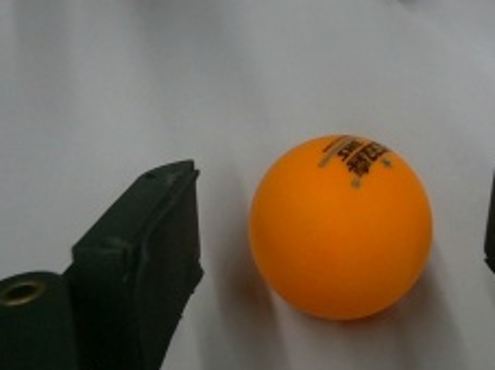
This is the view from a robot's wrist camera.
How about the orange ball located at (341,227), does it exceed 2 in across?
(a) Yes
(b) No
b
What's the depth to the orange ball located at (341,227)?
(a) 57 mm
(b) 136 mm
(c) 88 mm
c
